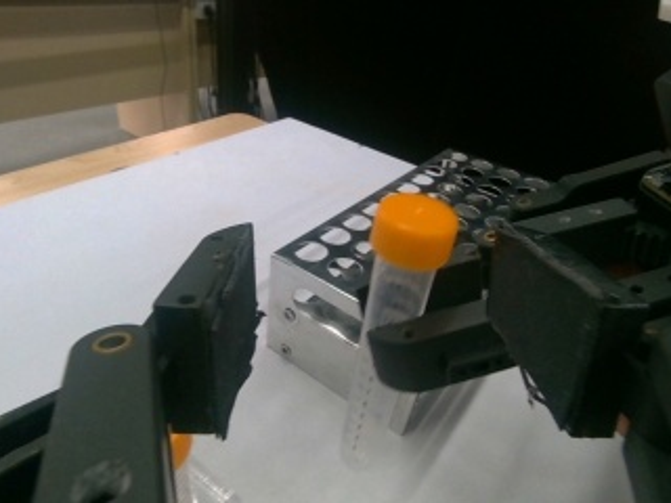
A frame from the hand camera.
The vector from the tube located at column 401, row 292 to the perforated metal rack located at column 344, row 242 has a length of 15 cm.
The vector from the surface at column 493, row 480 to the surface at column 105, row 432 has a length of 24 cm.
The vector from the surface at column 286, row 107 to the surface at column 514, row 271 has a length of 155 cm.
The vector from the surface at column 565, row 202 to the surface at column 523, row 273 has a length of 8 cm.
Looking through the camera, the perforated metal rack located at column 344, row 242 is about 27 cm away.
From the lens, the tube located at column 401, row 292 is about 12 cm away.
